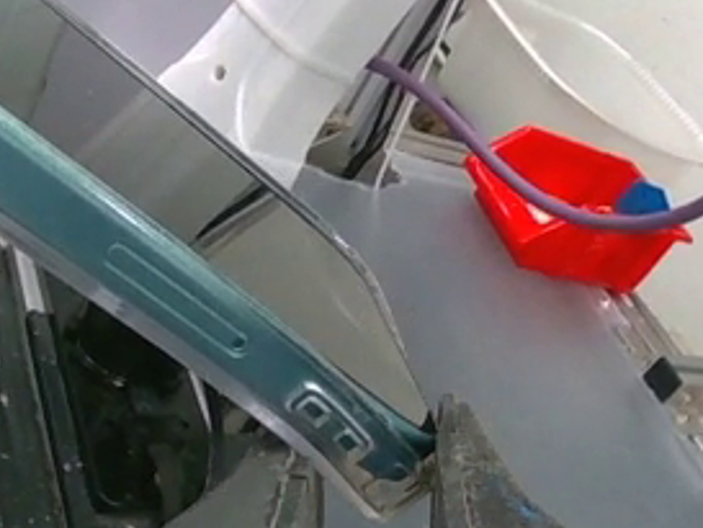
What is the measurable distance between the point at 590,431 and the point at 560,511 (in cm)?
10.7

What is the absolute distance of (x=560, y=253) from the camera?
0.869 m

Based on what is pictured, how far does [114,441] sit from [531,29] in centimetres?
99.2

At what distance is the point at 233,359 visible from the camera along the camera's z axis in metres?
0.115

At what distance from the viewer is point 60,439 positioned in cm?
49.0

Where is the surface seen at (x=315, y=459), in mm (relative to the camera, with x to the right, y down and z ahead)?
(-4, 23, 120)

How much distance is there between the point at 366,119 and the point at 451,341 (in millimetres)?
212

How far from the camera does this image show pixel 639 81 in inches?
52.37

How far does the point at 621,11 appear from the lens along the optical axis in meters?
2.780

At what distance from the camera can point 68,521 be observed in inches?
18.08

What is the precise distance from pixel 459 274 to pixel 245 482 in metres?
0.710

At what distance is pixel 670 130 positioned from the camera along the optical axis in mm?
1234

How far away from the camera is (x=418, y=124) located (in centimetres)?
101.1

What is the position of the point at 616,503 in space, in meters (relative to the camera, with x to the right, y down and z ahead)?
(0.180, 0.163, 0.674)

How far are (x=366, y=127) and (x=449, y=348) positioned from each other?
8.57 inches

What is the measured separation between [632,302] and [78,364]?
0.577 m

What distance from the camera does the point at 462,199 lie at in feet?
2.989

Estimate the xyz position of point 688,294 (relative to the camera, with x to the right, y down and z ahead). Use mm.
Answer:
(849, 79, 2505)
